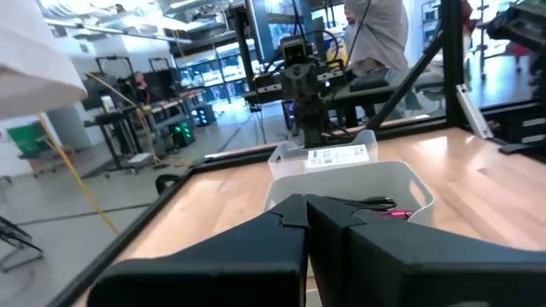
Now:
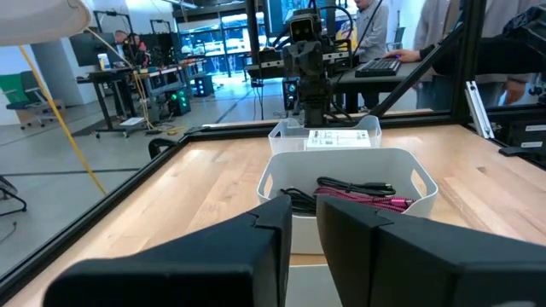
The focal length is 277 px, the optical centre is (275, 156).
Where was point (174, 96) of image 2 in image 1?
[178, 129]
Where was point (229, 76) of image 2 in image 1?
[230, 102]
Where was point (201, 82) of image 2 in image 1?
[203, 111]
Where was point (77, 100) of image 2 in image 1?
[85, 143]
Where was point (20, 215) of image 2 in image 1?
[37, 263]
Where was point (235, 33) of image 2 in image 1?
[231, 61]
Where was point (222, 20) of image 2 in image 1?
[217, 50]
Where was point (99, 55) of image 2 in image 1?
[103, 98]
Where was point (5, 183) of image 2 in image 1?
[20, 232]
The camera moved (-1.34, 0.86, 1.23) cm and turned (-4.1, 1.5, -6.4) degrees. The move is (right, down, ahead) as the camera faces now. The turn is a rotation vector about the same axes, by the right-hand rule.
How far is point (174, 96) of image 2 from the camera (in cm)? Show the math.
In image 1: (178, 129)
Lens distortion: small
With the camera's turn undone = (178, 129) rotated by (4.1, -1.5, 6.4) degrees = (173, 97)
Shift in x = 173 - 174 = -1 px, too small to triangulate
Estimated depth ≈ 378.9 cm
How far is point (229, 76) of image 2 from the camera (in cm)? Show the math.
In image 1: (230, 102)
Lens distortion: small
With the camera's turn undone = (230, 102) rotated by (4.1, -1.5, 6.4) degrees = (229, 76)
Shift in x = 229 - 229 = 0 px, too small to triangulate
Estimated depth ≈ 430.5 cm
